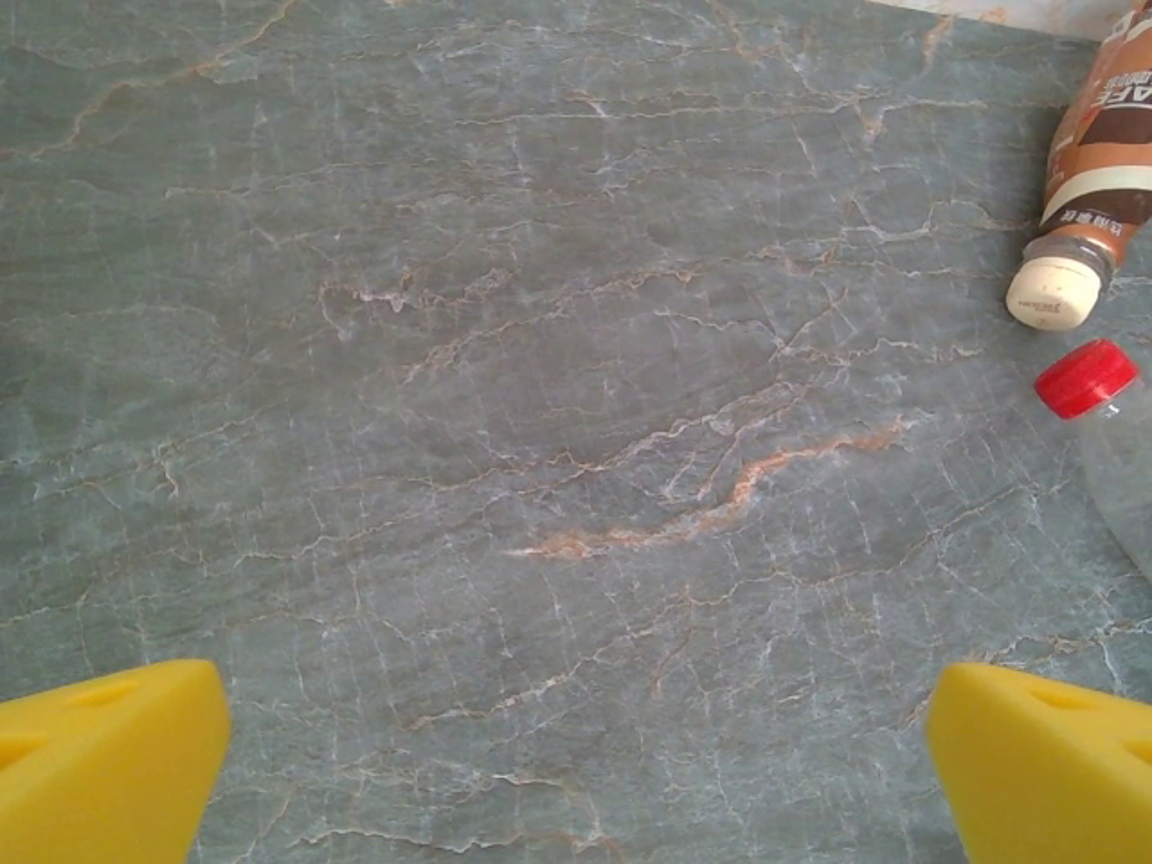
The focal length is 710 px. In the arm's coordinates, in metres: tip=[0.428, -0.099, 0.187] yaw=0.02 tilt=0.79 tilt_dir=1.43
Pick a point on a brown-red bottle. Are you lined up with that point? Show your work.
Brown-red bottle: at (1102, 125)
Going straight down, the gripper lands at: (508, 679)
Gap right in the picture ≈ 0.255 m
Gap up in the picture ≈ 0.228 m
Picture right, in the arm's axes = (cos(yaw), sin(yaw)) = (cos(0.02), sin(0.02)) = (1.000, 0.020)
Picture up, in the arm's axes = (-sin(yaw), cos(yaw)) = (-0.020, 1.000)
Move = gap right * picture right + gap up * picture up = 0.255 * (1.000, 0.020) + 0.228 * (-0.020, 1.000) = (0.250, 0.233) m
Goal = tip + move = (0.428, -0.099) + (0.250, 0.233) = (0.678, 0.134) m
Length of the move = sqrt(0.250^2 + 0.233^2) = 0.342 m
Lined up (within 0.02 m)? 0.342 >= 0.02, so no
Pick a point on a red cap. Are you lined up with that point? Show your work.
Red cap: at (1086, 377)
Going straight down, the gripper lands at: (508, 679)
Gap right in the picture ≈ 0.218 m
Gap up in the picture ≈ 0.108 m
Picture right, in the arm's axes = (cos(yaw), sin(yaw)) = (cos(0.02), sin(0.02)) = (1.000, 0.020)
Picture up, in the arm's axes = (-sin(yaw), cos(yaw)) = (-0.020, 1.000)
Move = gap right * picture right + gap up * picture up = 0.218 * (1.000, 0.020) + 0.108 * (-0.020, 1.000) = (0.216, 0.112) m
Goal = tip + move = (0.428, -0.099) + (0.216, 0.112) = (0.644, 0.013) m
Length of the move = sqrt(0.216^2 + 0.112^2) = 0.243 m
Lined up (within 0.02 m)? 0.243 >= 0.02, so no
